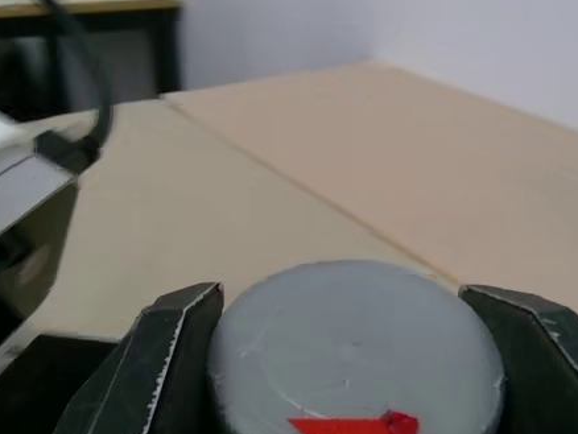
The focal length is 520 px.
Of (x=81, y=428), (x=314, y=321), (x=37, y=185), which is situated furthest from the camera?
(x=37, y=185)

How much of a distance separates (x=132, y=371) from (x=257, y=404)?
18mm

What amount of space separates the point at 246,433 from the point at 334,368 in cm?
1.6

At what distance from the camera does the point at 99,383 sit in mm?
64

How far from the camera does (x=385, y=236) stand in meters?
0.418

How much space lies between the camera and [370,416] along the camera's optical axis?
6.8cm

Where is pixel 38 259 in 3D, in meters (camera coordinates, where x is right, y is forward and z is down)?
(-0.058, 0.123, 0.010)

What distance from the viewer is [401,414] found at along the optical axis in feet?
0.225

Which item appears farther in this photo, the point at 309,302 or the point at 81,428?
the point at 309,302

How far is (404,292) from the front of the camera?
0.299 feet

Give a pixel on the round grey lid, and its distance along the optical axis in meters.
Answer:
(350, 371), 0.075 meters

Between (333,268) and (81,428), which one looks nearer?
(81,428)

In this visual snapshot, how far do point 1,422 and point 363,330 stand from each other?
0.304 ft

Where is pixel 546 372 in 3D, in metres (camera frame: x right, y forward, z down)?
(0.035, 0.067, 0.021)

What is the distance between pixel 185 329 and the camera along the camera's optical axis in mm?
74

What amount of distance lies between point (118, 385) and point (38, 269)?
74 mm

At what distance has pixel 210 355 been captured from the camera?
0.263 ft

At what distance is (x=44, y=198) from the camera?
0.116m
